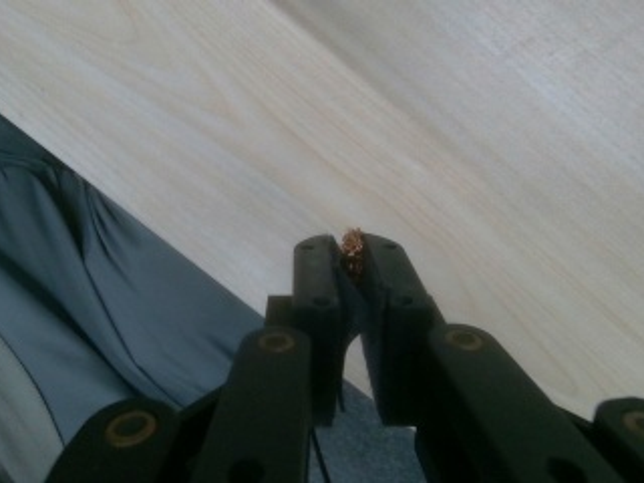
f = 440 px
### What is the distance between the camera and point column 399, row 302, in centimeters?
The depth is 7.9 centimeters.

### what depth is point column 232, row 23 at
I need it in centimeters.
Looks like 16.4 centimeters.

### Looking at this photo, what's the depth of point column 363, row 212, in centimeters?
The camera is 18.1 centimeters from point column 363, row 212.

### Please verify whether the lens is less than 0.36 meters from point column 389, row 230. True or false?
true

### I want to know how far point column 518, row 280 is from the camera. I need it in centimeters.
About 18.5 centimeters from the camera.

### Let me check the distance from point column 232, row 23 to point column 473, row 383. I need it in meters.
It's about 0.155 meters.

